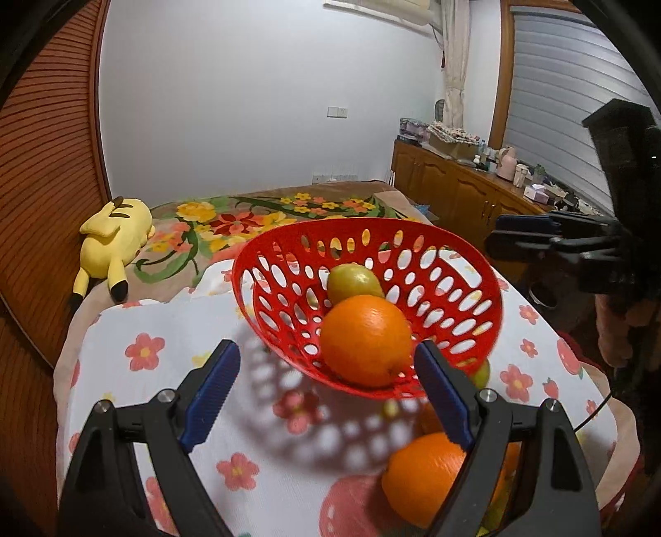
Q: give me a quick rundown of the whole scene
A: A gripper with blue-padded jaws faces a table with a floral cloth, where a red holed basket and some fruit sit. A yellow plush toy rests to the left against wood paneling. Behind are a plain pale wall, a cluttered wooden cabinet and a window with blinds, and another black device is on the right.
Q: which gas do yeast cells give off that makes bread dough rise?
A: carbon dioxide
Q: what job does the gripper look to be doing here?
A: sorting or moving fruit with a basket
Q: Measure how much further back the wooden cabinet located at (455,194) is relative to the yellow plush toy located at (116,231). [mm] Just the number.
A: 943
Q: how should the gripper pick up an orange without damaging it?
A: Close the padded jaws gently around its middle and stop squeezing once it's held securely.
